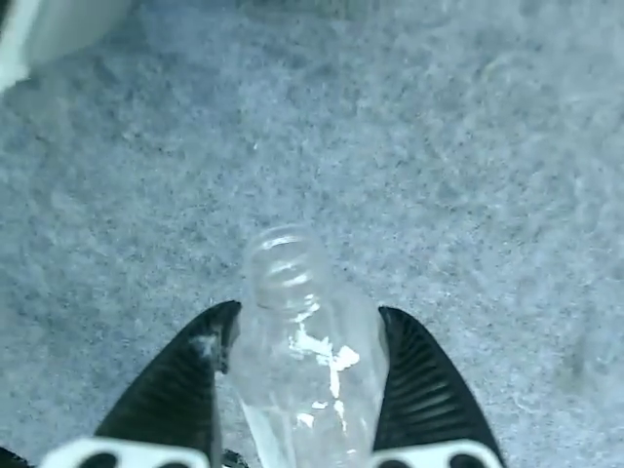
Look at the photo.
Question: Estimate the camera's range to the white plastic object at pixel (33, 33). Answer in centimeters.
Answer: Approximately 15.6 cm.

